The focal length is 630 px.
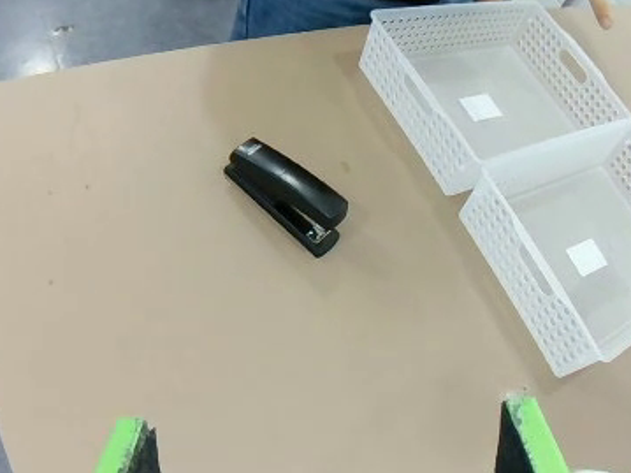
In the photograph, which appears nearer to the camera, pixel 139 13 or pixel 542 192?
pixel 542 192

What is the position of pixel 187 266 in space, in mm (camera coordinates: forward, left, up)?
(516, 106, -25)

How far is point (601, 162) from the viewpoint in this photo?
2.451 ft

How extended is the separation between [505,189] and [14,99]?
0.501 meters

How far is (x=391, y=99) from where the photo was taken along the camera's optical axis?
0.676 metres

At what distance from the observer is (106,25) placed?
1.862 metres

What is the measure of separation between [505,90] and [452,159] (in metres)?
0.212

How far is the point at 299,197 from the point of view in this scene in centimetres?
53.3

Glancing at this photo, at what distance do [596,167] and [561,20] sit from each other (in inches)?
12.76

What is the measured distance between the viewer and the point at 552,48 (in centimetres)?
77.3

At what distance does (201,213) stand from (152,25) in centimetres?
157.4

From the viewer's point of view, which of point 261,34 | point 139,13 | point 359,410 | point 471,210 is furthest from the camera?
point 139,13

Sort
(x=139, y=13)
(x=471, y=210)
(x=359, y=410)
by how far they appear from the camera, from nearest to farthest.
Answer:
(x=359, y=410) → (x=471, y=210) → (x=139, y=13)

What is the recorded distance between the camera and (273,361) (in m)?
0.498

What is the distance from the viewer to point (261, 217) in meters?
0.563

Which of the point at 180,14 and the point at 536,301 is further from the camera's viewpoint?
the point at 180,14

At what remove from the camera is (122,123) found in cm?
56.9

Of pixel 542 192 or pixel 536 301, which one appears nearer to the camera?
pixel 536 301

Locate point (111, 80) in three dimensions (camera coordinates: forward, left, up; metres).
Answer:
(0.592, 0.201, 0.155)

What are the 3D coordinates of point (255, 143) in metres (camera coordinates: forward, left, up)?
(0.553, 0.053, 0.082)

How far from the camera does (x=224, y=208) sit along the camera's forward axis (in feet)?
1.823

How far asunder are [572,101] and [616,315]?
0.963 feet

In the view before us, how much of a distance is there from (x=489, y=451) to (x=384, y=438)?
99 millimetres
